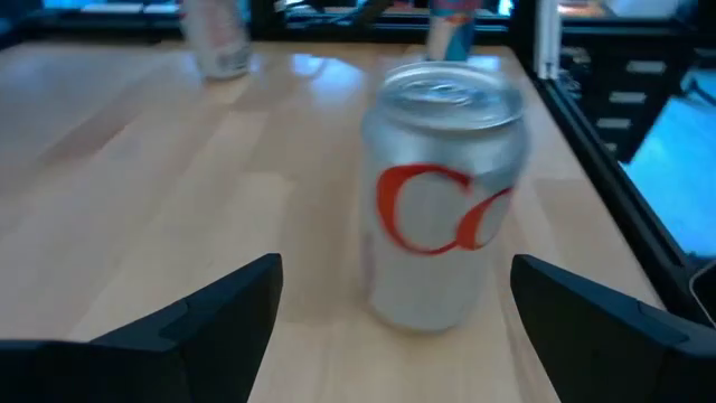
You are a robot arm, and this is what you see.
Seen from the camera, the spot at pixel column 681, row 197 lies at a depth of 1401 millimeters.
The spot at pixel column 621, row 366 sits 67 millimeters from the camera.
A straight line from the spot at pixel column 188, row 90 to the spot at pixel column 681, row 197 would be 1759 millimeters long.
